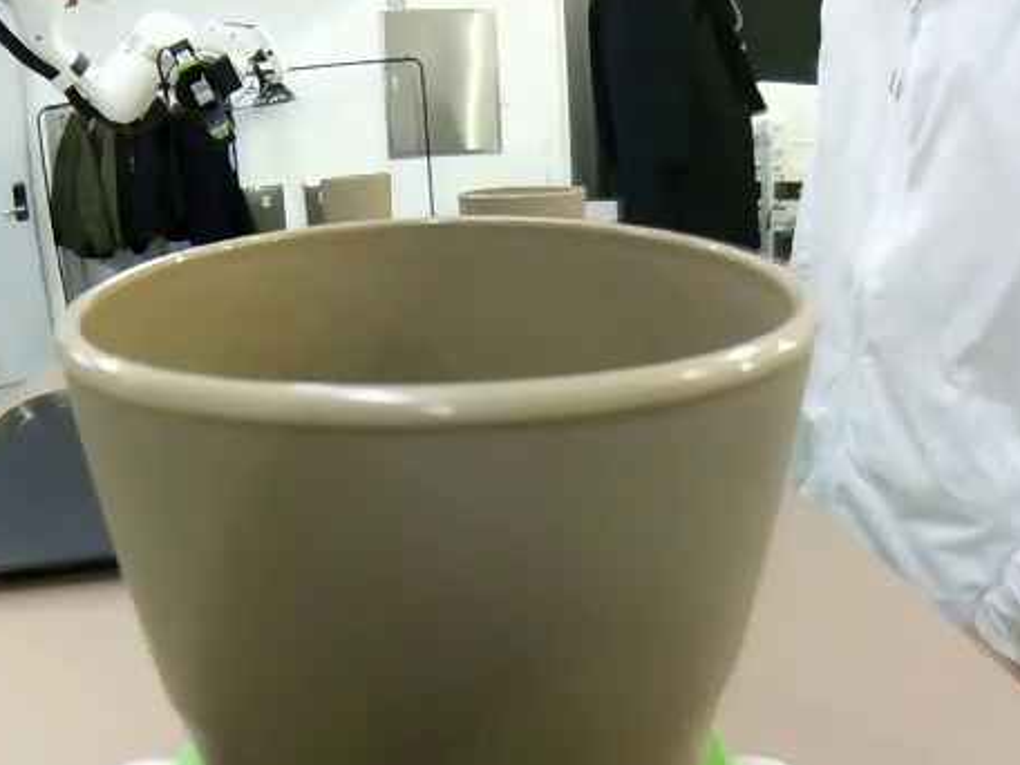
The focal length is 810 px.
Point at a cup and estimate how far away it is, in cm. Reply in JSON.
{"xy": [441, 477], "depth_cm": 5.6}
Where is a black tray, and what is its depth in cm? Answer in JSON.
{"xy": [14, 515], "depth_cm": 46.8}
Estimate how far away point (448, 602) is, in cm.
6.1
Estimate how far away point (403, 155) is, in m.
3.958
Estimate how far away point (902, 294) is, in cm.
54.2
